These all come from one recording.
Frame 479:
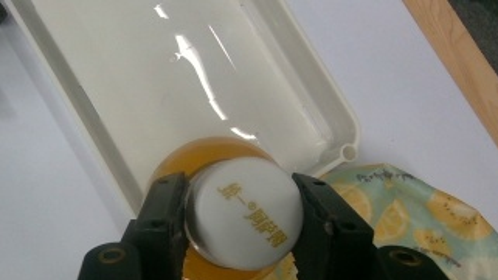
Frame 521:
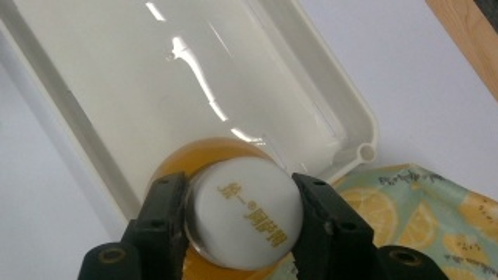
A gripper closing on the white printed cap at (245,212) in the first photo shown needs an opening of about 32 mm.
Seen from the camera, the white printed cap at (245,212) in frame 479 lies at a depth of 92 mm.
